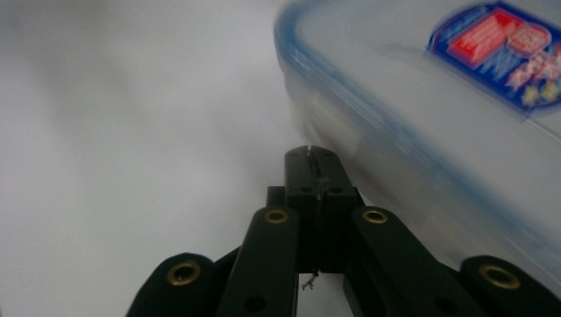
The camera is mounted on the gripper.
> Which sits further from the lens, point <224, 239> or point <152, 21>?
My answer is point <152, 21>.
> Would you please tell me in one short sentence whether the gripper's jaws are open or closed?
The gripper's jaws are closed.
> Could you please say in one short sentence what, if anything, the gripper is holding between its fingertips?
The gripper does not appear to be holding any object between its fingertips.
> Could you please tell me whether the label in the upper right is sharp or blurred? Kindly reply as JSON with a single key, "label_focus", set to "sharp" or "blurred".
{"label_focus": "blurred"}
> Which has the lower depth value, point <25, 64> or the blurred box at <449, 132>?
The blurred box at <449, 132>.
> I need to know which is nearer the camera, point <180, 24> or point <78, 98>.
Looks like point <78, 98>.
